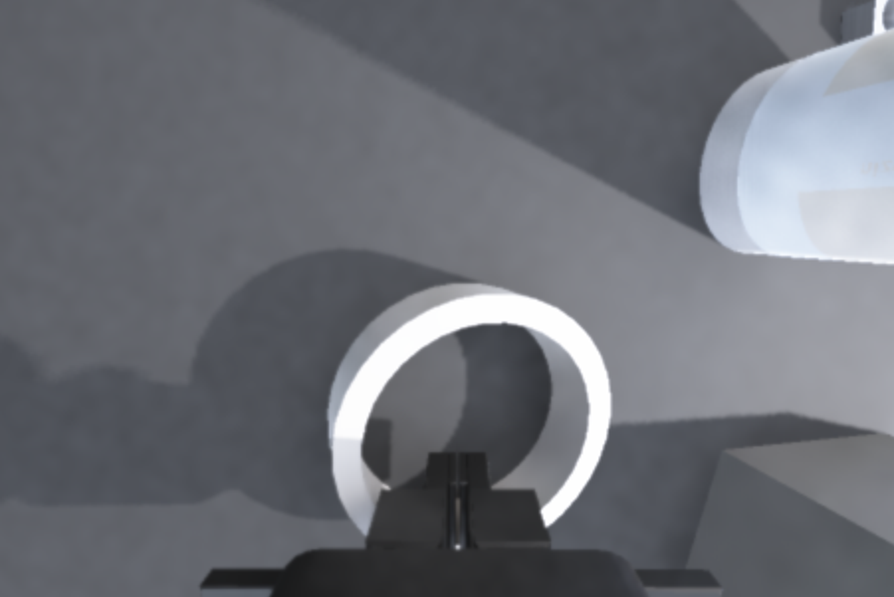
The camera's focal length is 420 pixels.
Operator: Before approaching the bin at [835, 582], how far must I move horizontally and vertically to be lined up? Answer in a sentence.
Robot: You point straight at the bin at [835, 582] after moving 146 millimetres right and 48 millimetres down.
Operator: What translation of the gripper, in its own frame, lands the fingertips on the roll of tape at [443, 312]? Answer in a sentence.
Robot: The TCP reaches the roll of tape at [443, 312] after a tool-frame translation of 4 millimetres left, 60 millimetres up and 13 millimetres back.
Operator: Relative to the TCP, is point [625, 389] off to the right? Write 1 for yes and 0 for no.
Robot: 1
